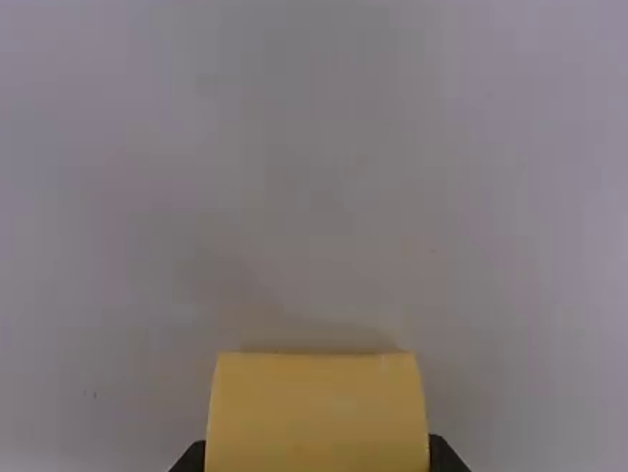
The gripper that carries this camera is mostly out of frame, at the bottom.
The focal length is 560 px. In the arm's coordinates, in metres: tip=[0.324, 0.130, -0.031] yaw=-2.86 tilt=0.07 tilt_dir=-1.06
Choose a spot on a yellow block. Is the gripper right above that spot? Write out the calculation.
Yellow block: pixel (317, 432)
Going straight down, the gripper lands at: (315, 471)
Gap right in the image ≈ 0.001 m
Gap up in the image ≈ 0.017 m
Image right, in the arm's axes = (cos(yaw), sin(yaw)) = (cos(-2.86), sin(-2.86)) = (-0.961, -0.278)
Image up, in the arm's axes = (-sin(yaw), cos(yaw)) = (0.278, -0.961)
Move = gap right × image right + gap up × image up = 0.001 × (-0.961, -0.278) + 0.017 × (0.278, -0.961) = (0.004, -0.017) m
New position = tip + move = (0.324, 0.130) + (0.004, -0.017) = (0.328, 0.113) m
Length of the move = √(0.004² + (-0.017)²) = 0.017 m
Lined up (within 0.02 m)? 0.017 < 0.02, so yes
